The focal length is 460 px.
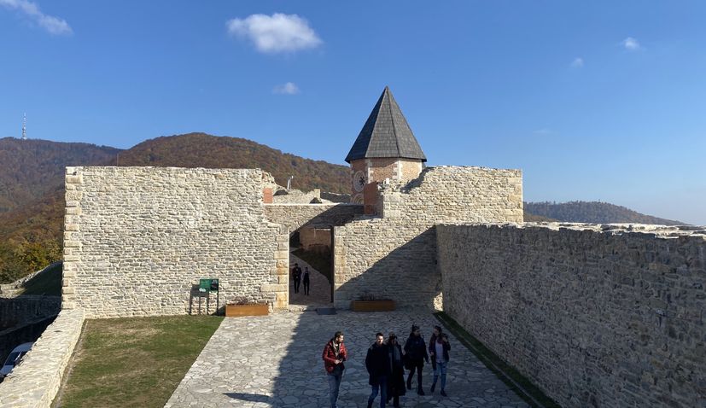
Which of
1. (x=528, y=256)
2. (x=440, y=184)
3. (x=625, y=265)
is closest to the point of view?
(x=625, y=265)

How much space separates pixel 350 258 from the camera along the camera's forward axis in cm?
1516

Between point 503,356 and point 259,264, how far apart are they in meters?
7.97

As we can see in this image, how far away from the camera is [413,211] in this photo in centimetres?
1550

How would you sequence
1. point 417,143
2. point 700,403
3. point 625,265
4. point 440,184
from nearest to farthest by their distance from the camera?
point 700,403, point 625,265, point 440,184, point 417,143

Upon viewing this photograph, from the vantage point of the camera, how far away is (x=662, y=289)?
513 centimetres

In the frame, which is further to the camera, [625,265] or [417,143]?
[417,143]

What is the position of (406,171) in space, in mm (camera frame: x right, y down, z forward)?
(2609, -1595, 22266)

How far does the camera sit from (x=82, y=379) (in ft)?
29.5

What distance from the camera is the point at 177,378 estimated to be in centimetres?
904

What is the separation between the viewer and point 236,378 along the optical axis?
29.5ft

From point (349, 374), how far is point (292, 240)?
52.8 ft

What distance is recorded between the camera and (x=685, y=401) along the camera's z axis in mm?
4793

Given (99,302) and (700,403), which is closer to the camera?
(700,403)

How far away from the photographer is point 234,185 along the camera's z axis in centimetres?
1463

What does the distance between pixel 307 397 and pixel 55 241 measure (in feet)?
137

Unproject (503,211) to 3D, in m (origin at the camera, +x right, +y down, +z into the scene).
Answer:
(5.17, 0.25, 15.80)

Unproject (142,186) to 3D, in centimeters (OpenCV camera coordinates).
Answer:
(-652, -54, 1418)

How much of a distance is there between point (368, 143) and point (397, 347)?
15886mm

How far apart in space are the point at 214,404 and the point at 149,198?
27.2 feet

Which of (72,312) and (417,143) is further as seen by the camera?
(417,143)

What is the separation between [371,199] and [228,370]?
929cm

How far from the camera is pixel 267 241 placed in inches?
578
